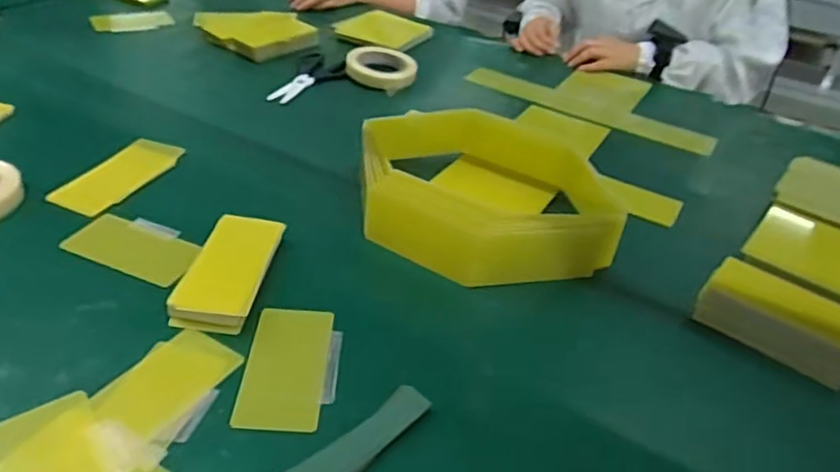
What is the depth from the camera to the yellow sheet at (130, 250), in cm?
67.8
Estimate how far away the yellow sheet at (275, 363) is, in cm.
56.6
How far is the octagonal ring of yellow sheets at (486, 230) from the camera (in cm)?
76.1
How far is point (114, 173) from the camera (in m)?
0.772
